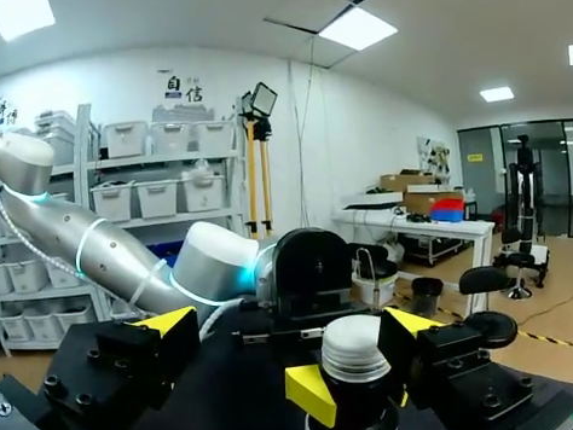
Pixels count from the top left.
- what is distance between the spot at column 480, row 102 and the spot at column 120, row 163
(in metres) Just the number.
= 4.52
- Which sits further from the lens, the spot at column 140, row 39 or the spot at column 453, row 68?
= spot at column 453, row 68
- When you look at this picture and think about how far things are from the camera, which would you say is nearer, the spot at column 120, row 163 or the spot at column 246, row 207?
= spot at column 120, row 163
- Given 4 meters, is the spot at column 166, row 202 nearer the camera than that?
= yes
